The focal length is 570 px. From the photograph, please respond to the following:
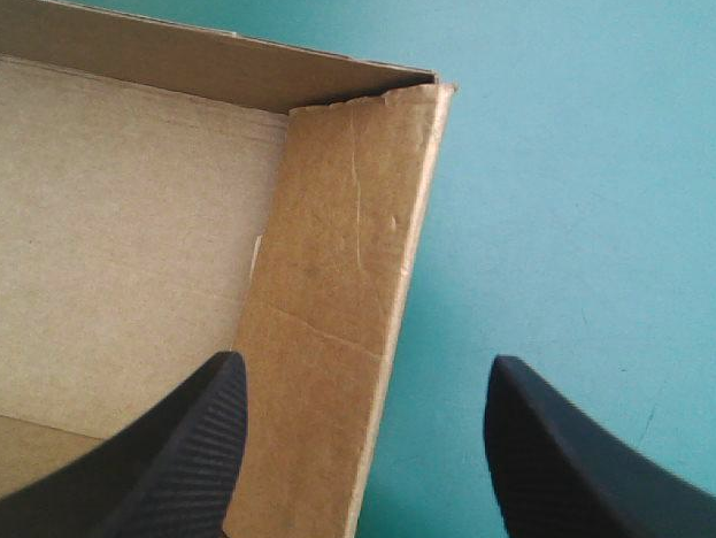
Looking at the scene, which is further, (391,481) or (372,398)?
(391,481)

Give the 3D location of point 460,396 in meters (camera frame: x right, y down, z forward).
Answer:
(0.050, 0.062, 0.279)

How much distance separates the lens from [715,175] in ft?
0.883

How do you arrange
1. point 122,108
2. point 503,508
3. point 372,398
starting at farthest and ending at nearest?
point 122,108, point 372,398, point 503,508

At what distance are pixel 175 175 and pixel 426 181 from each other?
15.2cm

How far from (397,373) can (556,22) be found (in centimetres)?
18.7

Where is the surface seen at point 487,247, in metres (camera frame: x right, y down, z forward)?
(0.063, -0.010, 0.277)

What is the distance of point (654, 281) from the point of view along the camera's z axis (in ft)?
0.894

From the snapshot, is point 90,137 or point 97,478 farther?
point 90,137

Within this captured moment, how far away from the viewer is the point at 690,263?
27.1 cm

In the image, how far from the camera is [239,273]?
269 mm

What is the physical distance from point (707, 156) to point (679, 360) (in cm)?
9.7

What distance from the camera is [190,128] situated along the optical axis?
26.8cm

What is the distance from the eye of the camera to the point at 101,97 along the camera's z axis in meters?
0.268

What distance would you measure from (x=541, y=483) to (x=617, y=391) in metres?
0.207

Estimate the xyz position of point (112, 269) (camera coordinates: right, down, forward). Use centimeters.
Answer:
(-11.6, 0.0, 27.0)

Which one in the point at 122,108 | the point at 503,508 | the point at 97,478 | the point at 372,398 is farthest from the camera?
the point at 122,108

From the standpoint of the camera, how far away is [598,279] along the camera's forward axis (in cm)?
27.4

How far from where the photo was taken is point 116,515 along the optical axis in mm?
65

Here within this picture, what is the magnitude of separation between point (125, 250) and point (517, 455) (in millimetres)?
221

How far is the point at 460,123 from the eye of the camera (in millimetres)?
276

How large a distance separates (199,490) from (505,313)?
8.18 inches
